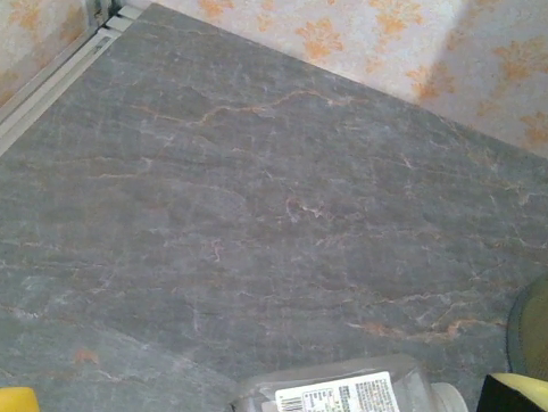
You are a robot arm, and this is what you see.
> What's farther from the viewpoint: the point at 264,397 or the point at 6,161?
The point at 6,161.
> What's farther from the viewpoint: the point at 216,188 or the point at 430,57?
The point at 430,57.
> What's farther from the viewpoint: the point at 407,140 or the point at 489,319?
The point at 407,140.
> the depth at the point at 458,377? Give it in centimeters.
Looks like 38 centimetres.
